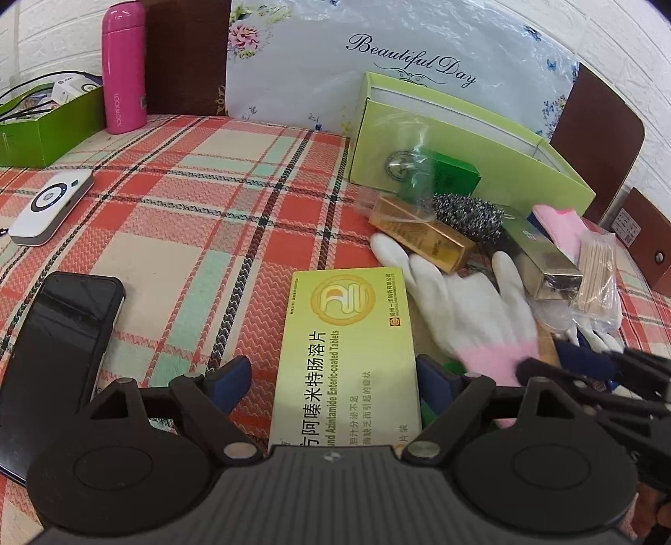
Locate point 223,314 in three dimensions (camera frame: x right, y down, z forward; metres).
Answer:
(-0.064, 0.018, 0.178)

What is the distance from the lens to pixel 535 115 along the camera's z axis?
0.332m

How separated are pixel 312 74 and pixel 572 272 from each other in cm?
36.8

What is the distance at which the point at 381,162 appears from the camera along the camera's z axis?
27.2 centimetres

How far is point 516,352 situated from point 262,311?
15.7 centimetres

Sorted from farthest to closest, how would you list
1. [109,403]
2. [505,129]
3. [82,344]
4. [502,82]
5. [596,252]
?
[505,129] > [502,82] > [596,252] > [82,344] > [109,403]

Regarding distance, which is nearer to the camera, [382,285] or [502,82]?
[382,285]

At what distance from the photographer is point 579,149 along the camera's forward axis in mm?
350

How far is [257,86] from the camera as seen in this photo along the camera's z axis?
0.353m

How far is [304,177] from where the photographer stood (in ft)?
0.938

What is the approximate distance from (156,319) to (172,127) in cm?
30.1

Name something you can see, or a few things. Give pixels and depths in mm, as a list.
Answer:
- desk (189,235): 212 mm
- yellow-green tablet box (348,348): 140 mm

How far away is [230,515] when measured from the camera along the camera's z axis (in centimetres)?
4.1

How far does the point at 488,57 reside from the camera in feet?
0.945

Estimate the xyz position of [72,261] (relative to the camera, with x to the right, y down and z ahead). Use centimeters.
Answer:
(-19.2, -1.6, 17.2)

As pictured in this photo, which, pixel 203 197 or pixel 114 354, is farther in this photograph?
pixel 203 197

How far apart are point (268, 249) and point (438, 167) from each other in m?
0.160

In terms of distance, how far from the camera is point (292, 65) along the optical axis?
0.329 meters
